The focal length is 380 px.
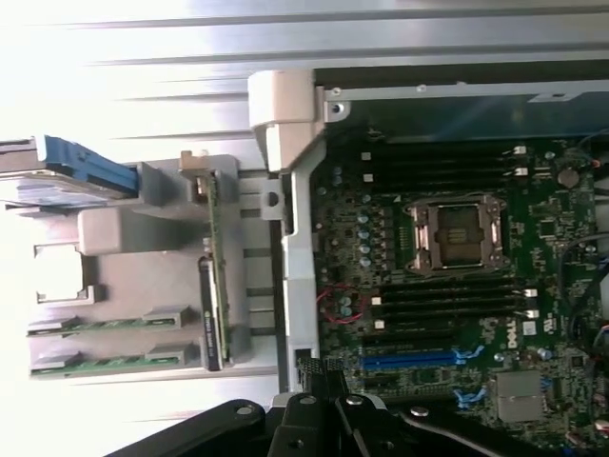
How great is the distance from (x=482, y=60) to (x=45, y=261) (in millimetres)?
481

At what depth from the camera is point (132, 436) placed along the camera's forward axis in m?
0.371

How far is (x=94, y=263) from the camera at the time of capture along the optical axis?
0.366 meters

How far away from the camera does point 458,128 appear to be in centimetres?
32.5

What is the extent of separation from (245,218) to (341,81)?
0.198 meters

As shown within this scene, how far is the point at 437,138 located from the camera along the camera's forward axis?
357 mm

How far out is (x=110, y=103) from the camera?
0.380 metres

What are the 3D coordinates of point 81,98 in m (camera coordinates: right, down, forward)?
(-0.228, -0.138, 0.380)

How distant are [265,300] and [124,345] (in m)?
0.144

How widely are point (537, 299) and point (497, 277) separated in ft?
0.132

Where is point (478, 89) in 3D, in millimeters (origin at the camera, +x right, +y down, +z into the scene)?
(102, -84, 217)

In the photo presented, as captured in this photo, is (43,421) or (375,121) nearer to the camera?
(375,121)

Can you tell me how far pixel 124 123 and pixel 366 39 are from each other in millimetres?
264

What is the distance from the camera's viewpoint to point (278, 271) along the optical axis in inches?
14.66

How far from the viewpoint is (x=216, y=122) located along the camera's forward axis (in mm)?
382

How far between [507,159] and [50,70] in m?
0.467

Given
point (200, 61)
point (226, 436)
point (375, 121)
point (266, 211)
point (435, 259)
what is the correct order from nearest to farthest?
point (226, 436)
point (266, 211)
point (375, 121)
point (435, 259)
point (200, 61)

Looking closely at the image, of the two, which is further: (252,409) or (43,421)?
(43,421)

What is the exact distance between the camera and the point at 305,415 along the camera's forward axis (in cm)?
9.7

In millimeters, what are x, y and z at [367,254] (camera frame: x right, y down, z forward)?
(62, 21, 362)

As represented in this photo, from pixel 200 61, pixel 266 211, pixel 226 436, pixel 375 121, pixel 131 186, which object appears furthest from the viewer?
pixel 200 61

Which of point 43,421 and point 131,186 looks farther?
point 43,421

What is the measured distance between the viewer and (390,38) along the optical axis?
1.271 feet
